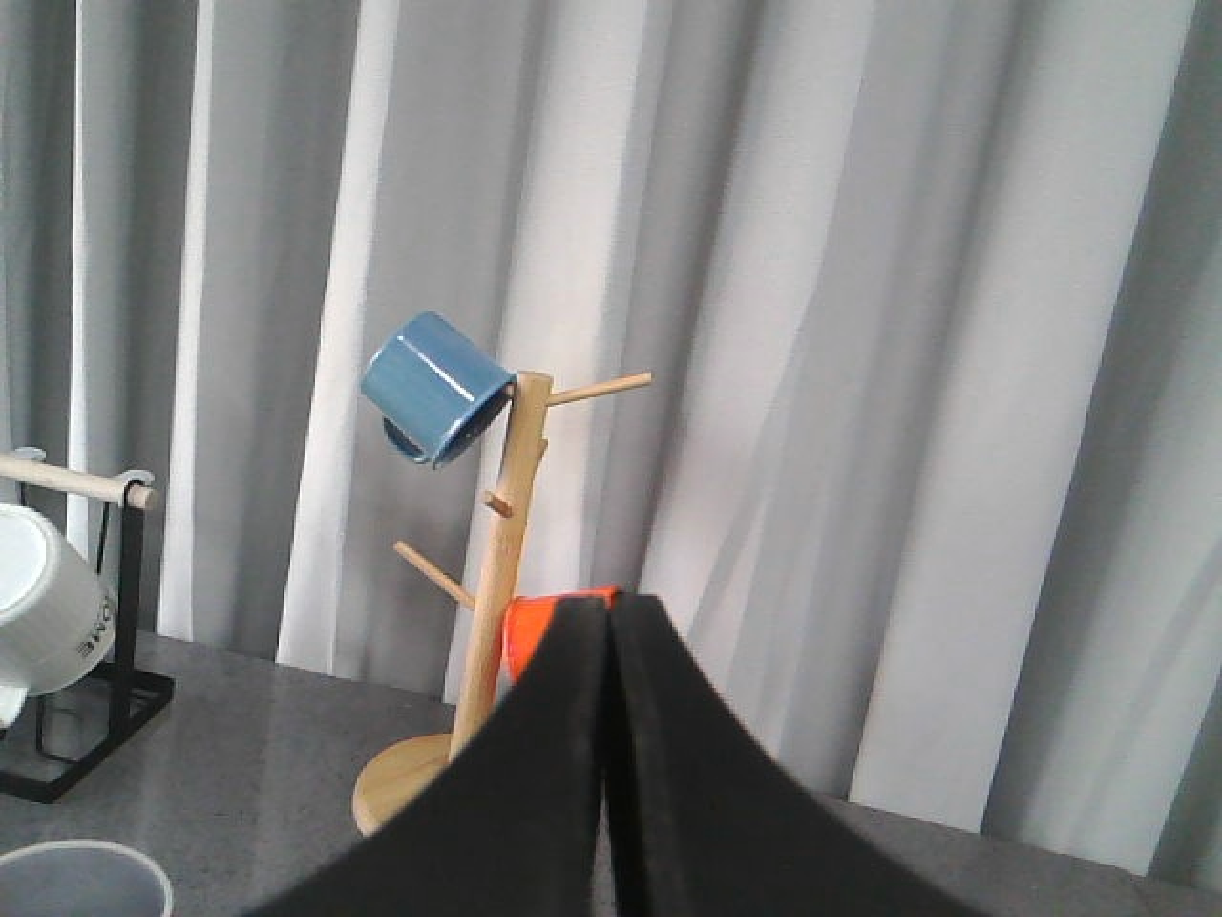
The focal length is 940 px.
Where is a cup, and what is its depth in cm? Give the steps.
Pixel: (440, 390)
Opposite edges: (379, 350), (480, 432)
Size in pixels = sqrt((480 - 379)^2 + (432 - 350)^2) = 130 px
Physical size: about 7.6 cm
Depth = focal length * physical size / size in pixels = 940 * 7.6 / 130 = 55.0 cm
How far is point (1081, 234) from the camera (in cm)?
57.7
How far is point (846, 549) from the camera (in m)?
0.68
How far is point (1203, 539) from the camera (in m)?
0.61
